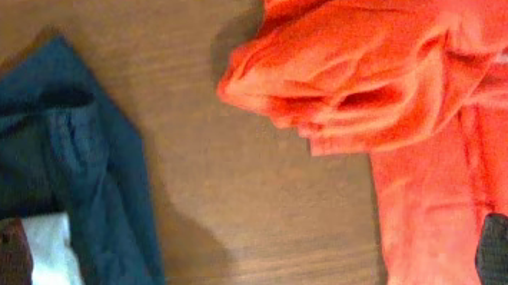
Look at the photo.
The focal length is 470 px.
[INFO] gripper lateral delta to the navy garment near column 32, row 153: left by 17.2 cm
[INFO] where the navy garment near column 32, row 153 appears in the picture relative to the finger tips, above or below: above
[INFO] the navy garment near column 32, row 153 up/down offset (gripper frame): down by 13.6 cm
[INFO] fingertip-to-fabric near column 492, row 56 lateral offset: right by 15.4 cm
